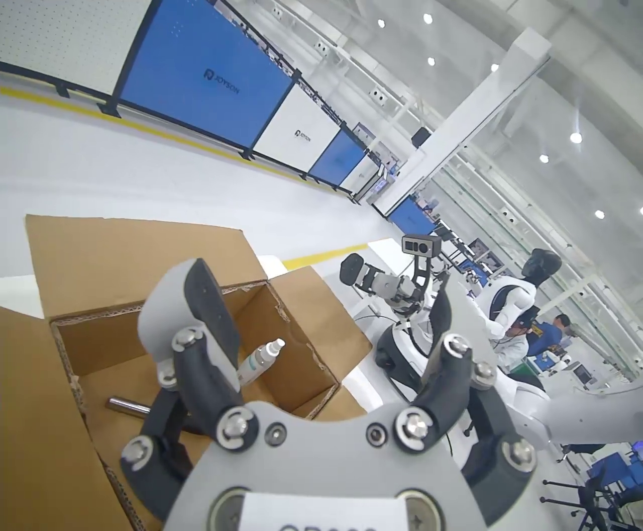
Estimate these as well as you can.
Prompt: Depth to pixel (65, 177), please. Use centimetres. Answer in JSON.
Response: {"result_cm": 109.4}

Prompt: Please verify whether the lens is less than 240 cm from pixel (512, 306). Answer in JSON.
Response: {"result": true}

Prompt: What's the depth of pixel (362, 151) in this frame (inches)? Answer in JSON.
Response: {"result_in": 174.2}

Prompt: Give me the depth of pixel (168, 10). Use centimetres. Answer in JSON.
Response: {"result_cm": 144.1}

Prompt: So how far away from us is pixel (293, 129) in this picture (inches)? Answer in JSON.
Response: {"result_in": 119.8}

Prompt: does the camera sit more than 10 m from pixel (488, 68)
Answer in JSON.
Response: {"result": false}

